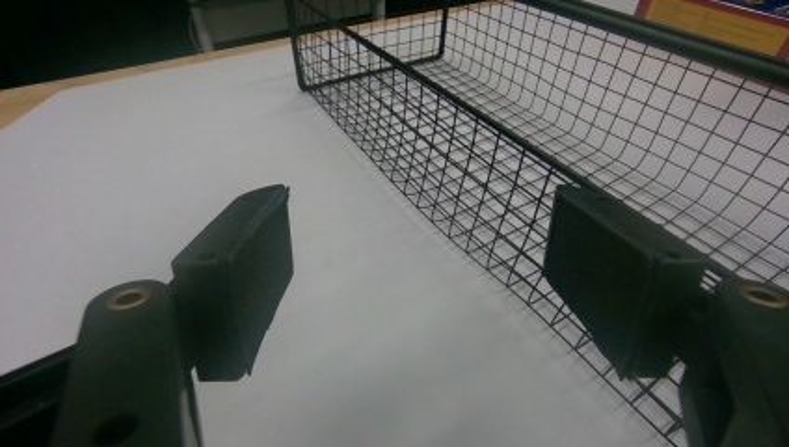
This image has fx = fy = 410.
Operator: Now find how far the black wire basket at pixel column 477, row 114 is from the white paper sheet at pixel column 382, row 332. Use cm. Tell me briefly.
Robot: ~10.0 cm
